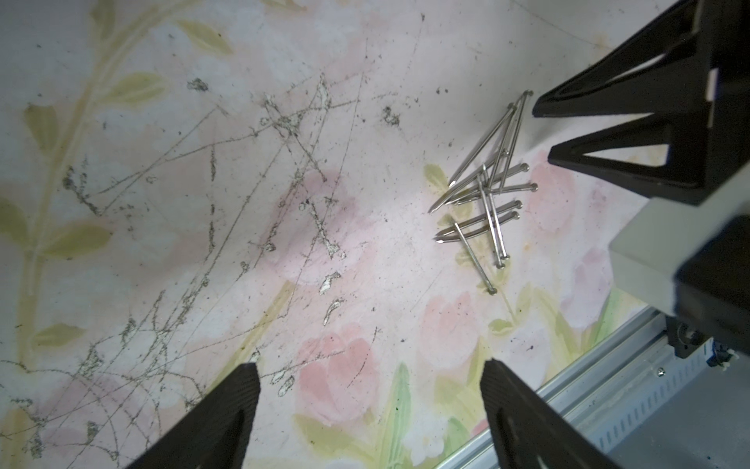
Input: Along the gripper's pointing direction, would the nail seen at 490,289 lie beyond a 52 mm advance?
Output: Yes.
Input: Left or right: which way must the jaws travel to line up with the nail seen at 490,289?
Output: From what I can see, right.
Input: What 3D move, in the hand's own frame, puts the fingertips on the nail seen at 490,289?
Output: Move the gripper 98 mm right, 49 mm down and 108 mm forward.
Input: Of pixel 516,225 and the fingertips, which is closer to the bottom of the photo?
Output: The fingertips are closer to the bottom edge than pixel 516,225.
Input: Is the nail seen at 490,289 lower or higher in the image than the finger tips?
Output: In the image, the nail seen at 490,289 appears higher than the finger tips.
